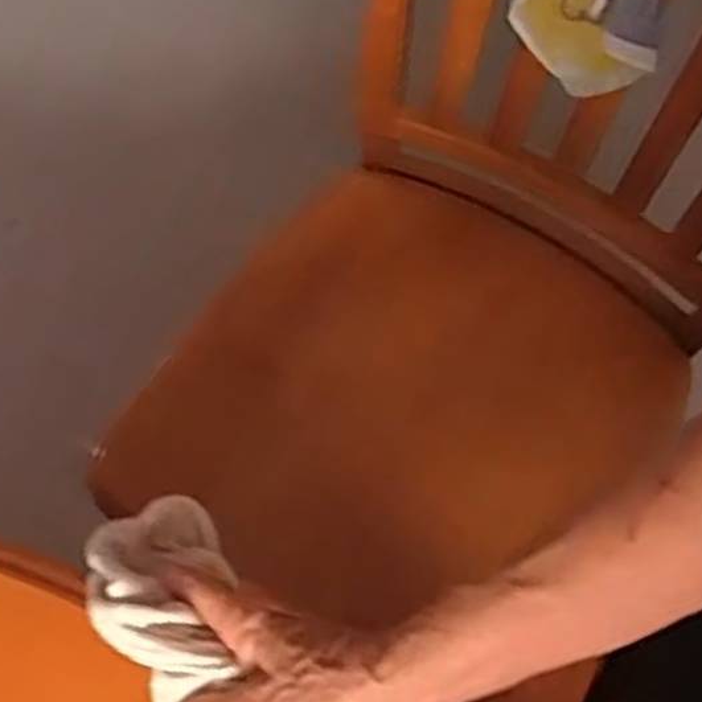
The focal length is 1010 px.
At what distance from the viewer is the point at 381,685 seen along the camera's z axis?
1.432ft

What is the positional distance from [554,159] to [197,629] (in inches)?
20.49

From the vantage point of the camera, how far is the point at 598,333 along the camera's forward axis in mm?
936

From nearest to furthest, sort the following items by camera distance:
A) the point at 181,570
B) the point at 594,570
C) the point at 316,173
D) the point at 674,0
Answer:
1. the point at 594,570
2. the point at 181,570
3. the point at 674,0
4. the point at 316,173

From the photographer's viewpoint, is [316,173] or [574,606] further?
[316,173]

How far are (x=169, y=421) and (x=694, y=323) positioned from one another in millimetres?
459

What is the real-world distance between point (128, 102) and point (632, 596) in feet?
4.773

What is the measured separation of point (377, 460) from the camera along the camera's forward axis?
36.33 inches

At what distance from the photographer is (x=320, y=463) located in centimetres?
91.5

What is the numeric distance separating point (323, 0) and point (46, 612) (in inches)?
50.83

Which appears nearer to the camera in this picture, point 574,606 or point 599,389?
point 574,606

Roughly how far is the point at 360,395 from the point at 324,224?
161mm

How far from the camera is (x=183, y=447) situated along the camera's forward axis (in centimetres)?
89.0

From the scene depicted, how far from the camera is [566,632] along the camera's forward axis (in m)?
0.426

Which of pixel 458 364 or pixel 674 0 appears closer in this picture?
pixel 674 0

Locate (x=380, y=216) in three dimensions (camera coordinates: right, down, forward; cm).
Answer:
(2.7, -12.5, 92.4)

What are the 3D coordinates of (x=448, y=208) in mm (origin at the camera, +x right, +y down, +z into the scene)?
(91, -133, 927)

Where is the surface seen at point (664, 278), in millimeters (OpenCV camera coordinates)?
(266, -62, 849)

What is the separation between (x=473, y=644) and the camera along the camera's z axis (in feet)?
1.414

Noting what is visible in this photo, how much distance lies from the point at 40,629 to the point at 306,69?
1.312 meters

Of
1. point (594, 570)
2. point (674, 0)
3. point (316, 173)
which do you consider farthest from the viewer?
point (316, 173)

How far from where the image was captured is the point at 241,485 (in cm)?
89.5

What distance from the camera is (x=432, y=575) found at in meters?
0.904
